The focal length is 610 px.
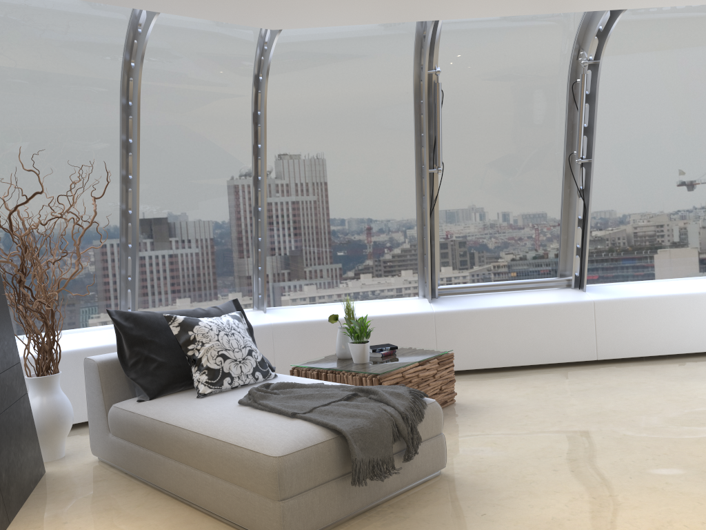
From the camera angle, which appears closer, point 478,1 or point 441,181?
point 478,1

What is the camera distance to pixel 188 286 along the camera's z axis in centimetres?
579

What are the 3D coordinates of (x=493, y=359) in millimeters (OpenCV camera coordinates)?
(1340, 899, 5840)

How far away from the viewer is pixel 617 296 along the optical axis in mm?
5905

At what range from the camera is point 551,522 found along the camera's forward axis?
8.93 feet

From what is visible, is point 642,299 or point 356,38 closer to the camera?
point 356,38

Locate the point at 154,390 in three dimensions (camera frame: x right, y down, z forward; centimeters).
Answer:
(-120, 76, 372)

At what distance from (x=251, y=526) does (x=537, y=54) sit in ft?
15.5

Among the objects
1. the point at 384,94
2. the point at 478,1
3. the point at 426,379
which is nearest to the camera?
the point at 478,1

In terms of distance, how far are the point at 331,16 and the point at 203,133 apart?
5.84 feet

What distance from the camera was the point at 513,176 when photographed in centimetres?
599

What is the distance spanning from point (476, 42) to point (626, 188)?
6.98 ft

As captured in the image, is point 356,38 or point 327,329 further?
point 327,329

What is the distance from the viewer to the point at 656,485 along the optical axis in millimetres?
3032

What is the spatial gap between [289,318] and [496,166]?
2.49 m

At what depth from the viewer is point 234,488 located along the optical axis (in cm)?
282

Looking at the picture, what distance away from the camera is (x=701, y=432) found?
148 inches

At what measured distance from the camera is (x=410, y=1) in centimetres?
409

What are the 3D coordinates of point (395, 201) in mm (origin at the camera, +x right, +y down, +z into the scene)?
(417, -627, 6012)

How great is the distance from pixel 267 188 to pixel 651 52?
3.79 metres

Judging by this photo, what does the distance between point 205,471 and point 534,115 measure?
4.47m

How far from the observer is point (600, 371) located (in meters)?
5.61

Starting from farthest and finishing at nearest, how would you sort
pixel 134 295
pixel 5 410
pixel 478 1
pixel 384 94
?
pixel 384 94 → pixel 134 295 → pixel 478 1 → pixel 5 410
